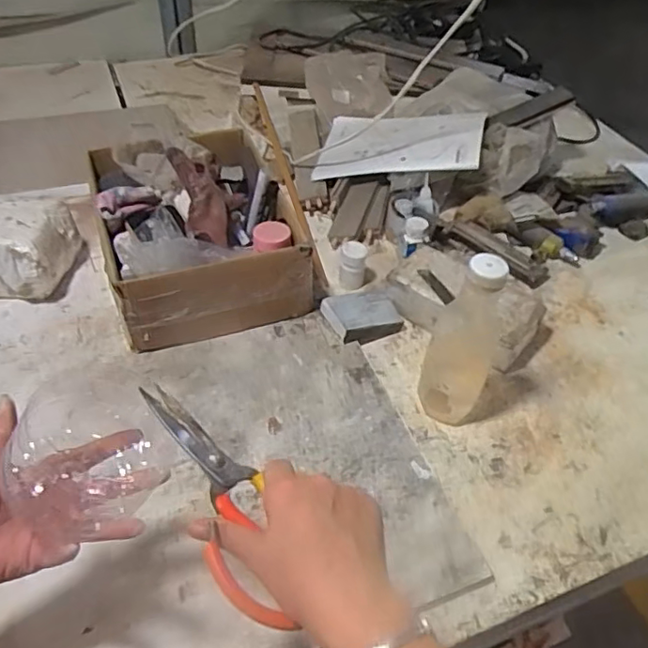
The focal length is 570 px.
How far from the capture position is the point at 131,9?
142.0 cm

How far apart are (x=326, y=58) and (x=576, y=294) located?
2.626ft

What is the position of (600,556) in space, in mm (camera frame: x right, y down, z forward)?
(290, 243, 600)

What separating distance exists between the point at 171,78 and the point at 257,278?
954mm

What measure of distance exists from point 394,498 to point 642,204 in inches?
30.54

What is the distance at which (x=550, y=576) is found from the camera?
58.2 centimetres

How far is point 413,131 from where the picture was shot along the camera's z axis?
3.575 ft

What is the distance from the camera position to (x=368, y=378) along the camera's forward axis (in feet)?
2.441

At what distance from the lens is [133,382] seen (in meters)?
0.722

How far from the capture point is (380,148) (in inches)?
41.89

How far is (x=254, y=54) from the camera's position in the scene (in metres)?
1.455

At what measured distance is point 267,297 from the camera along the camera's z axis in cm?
76.2

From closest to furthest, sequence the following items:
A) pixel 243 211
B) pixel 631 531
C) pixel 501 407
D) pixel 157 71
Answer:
pixel 631 531 < pixel 501 407 < pixel 243 211 < pixel 157 71

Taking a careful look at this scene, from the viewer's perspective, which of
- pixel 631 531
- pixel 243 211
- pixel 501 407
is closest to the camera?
pixel 631 531

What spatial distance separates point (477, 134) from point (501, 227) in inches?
6.49

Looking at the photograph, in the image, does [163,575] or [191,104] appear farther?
[191,104]

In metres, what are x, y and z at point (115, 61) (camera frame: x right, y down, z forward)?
(-0.550, -0.691, 1.507)

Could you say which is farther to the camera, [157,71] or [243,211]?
[157,71]

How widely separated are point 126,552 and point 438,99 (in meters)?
1.004

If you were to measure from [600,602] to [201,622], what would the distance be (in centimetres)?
129.1

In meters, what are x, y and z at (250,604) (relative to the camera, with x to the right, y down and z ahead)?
(-0.044, 0.168, 0.343)

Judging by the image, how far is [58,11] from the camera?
1.409m

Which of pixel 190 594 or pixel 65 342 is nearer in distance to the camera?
pixel 190 594
